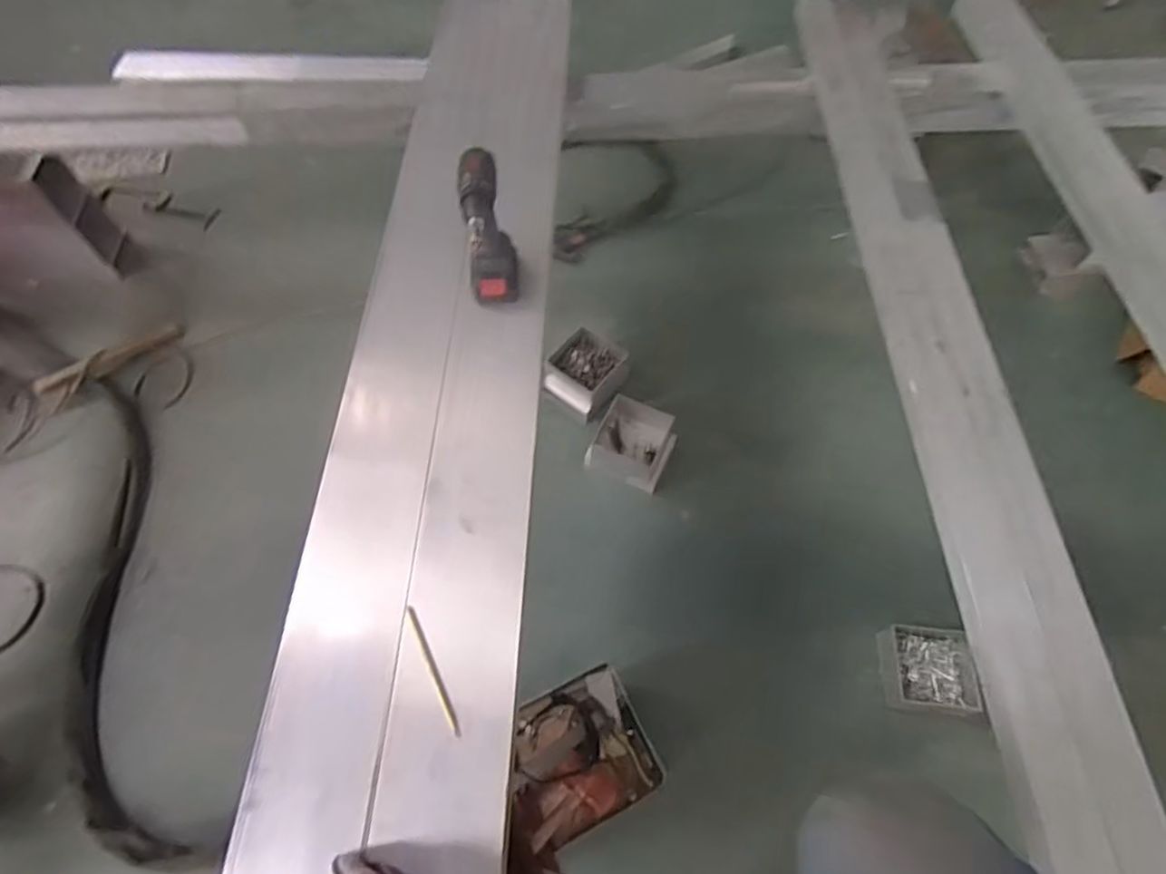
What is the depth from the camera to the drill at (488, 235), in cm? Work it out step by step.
Edges: (476, 147), (499, 303)
Physical span across the view ≈ 23.9 cm
Apparent span = sqrt((499 - 476)^2 + (303 - 147)^2) = 158 px
Focal length ≈ 650 px
Distance = focal length * physical span / apparent span = 650 * 23.9 / 158 = 98.3 cm
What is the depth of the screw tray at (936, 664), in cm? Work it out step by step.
Edges: (880, 669), (974, 669)
Physical span across the view ≈ 19.0 cm
Apparent span = 974 - 880 = 94 px
Distance = focal length * physical span / apparent span = 650 * 19.0 / 94 = 131.4 cm
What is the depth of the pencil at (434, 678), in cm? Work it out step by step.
Edges: (407, 606), (460, 736)
Physical span across the view ≈ 17.4 cm
Apparent span = sqrt((460 - 407)^2 + (736 - 606)^2) = 140 px
Distance = focal length * physical span / apparent span = 650 * 17.4 / 140 = 80.8 cm
